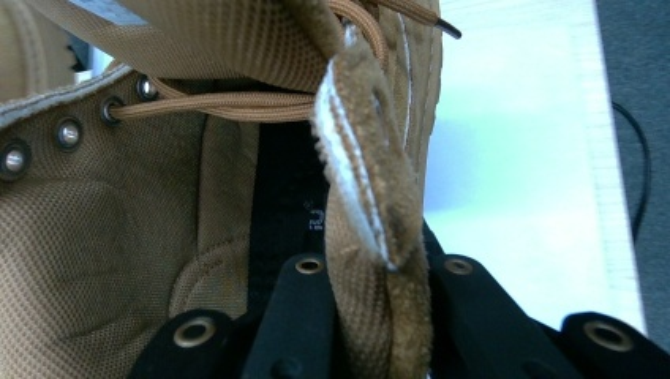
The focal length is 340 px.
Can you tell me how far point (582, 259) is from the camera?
0.348m

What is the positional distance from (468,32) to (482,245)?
0.808 ft

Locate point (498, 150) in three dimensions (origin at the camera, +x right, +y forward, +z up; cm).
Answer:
(18.1, 37.8, 4.2)

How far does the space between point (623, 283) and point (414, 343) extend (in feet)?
1.305

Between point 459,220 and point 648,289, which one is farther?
point 648,289

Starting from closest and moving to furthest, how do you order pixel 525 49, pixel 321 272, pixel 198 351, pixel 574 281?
pixel 198 351
pixel 321 272
pixel 574 281
pixel 525 49

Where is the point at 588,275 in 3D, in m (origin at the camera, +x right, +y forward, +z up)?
(0.258, 0.346, -0.088)

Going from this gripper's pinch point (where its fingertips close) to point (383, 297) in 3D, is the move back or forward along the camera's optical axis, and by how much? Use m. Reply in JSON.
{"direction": "back", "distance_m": 0.049}

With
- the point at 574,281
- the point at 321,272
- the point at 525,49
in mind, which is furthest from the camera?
the point at 525,49

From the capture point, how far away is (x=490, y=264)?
368 millimetres

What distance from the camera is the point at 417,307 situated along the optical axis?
64 mm

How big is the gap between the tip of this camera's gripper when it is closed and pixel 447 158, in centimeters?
30.5

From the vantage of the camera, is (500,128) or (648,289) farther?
(648,289)

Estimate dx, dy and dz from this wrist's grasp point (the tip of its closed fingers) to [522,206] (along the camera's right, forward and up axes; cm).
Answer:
(19.2, 25.4, -1.2)

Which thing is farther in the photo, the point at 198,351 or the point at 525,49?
the point at 525,49

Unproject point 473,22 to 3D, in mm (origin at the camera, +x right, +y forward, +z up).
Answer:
(162, 399, 195)

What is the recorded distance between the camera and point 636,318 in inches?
13.29

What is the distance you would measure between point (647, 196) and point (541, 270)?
793mm

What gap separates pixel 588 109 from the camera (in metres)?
0.363

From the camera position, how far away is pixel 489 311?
0.207ft

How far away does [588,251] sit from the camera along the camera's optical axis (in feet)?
1.141

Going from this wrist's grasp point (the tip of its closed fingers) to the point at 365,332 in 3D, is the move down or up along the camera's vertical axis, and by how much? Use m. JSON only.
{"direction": "down", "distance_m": 0.020}

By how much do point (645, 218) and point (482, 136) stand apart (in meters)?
0.815

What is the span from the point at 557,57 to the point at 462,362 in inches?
16.54

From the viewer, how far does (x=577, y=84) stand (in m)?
0.367

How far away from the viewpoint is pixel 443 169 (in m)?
0.389

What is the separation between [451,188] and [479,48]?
0.166 meters
